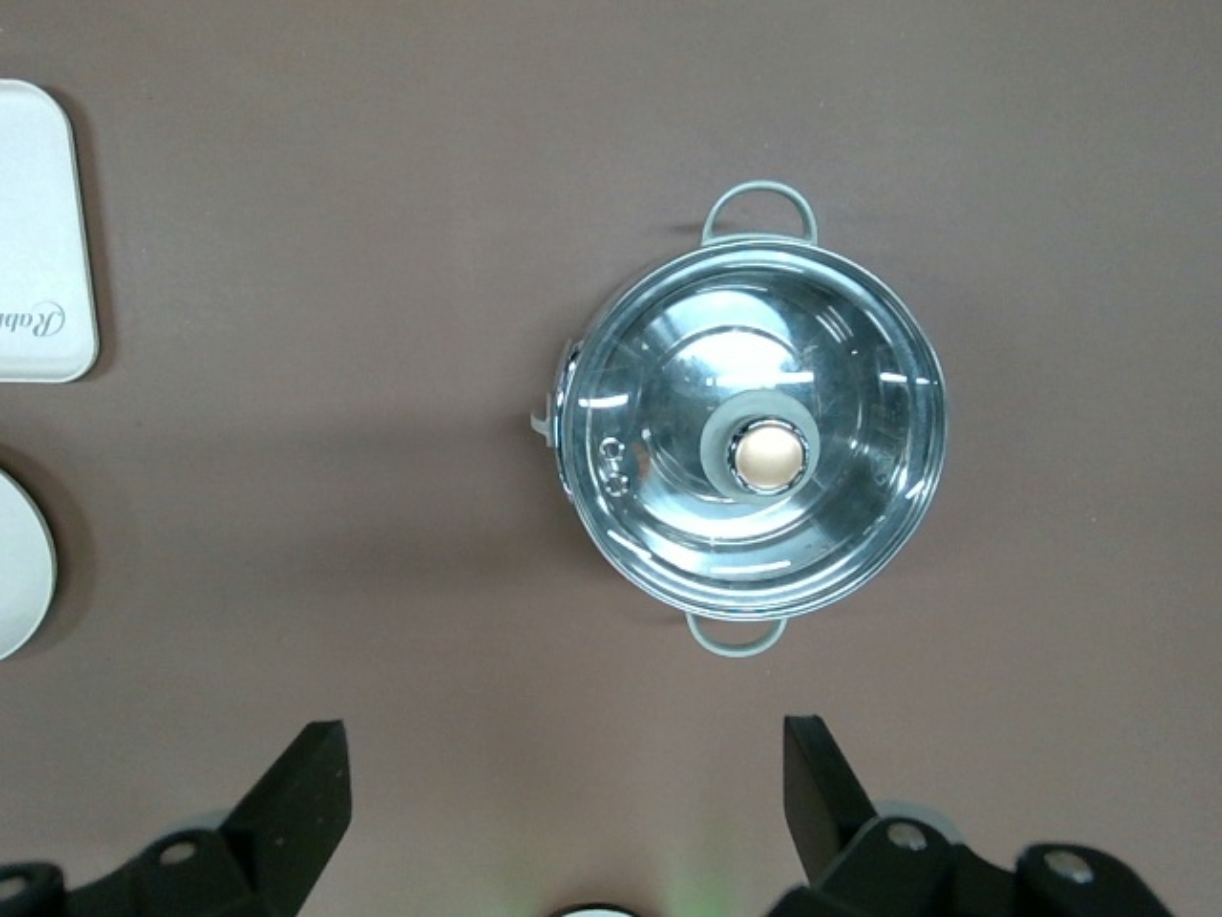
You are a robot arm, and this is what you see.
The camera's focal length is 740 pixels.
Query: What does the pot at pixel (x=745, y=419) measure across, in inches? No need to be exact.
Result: 10 inches wide.
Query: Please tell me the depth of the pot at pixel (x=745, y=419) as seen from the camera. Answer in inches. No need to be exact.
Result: That's 16 inches.
